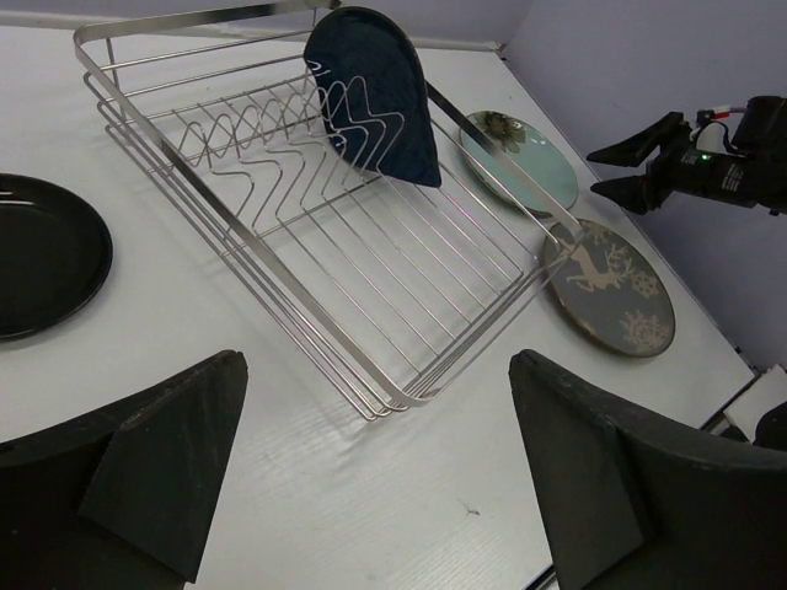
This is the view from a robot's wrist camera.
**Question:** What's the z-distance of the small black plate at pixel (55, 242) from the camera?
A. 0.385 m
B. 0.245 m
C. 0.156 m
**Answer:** A.

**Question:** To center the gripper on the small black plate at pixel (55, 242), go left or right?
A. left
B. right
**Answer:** A.

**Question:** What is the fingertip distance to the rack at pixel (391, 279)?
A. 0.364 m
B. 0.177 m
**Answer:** A.

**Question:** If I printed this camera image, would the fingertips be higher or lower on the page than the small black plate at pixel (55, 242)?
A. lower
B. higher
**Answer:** A.

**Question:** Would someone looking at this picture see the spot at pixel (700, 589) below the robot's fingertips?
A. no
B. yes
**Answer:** B.

